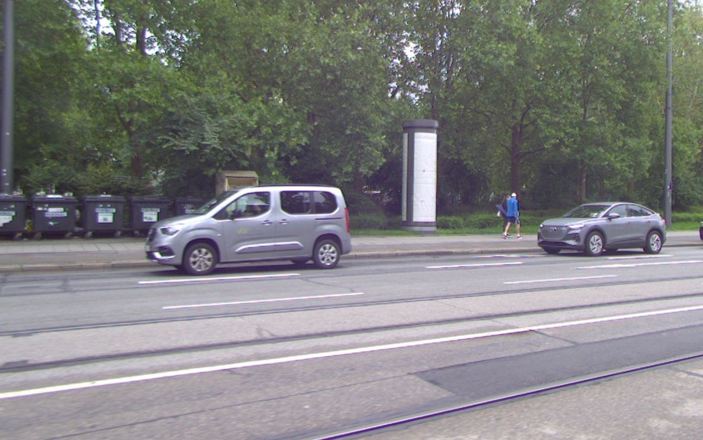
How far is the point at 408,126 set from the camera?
2296 centimetres

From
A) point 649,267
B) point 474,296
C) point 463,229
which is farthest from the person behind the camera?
point 463,229

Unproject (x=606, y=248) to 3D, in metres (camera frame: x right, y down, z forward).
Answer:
(7.97, 0.87, 17.75)

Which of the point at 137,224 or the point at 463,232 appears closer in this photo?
the point at 137,224

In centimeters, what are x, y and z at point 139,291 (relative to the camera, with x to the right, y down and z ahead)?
(-315, 101, 877)

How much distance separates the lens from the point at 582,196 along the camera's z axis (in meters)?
38.3

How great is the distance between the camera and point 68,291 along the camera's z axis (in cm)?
870

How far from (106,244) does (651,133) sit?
1239 inches

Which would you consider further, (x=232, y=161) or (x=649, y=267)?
(x=232, y=161)

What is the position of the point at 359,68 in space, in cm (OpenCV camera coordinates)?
(29, -514, 2015)

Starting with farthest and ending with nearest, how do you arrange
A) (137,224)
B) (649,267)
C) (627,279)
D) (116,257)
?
(137,224), (116,257), (649,267), (627,279)

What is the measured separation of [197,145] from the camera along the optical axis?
19.2 metres

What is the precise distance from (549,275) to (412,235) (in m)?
10.1

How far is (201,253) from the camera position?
11.7 m

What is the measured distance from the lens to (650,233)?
59.2 ft

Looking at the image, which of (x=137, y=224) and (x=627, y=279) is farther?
(x=137, y=224)

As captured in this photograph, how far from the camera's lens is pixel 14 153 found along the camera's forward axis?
2120cm

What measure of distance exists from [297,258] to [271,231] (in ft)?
7.18

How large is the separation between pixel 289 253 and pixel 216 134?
24.5 feet

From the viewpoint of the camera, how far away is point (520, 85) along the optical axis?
90.3ft

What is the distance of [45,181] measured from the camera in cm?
1835

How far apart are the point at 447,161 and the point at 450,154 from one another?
1.50 m

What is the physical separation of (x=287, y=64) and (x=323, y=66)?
53.2 inches
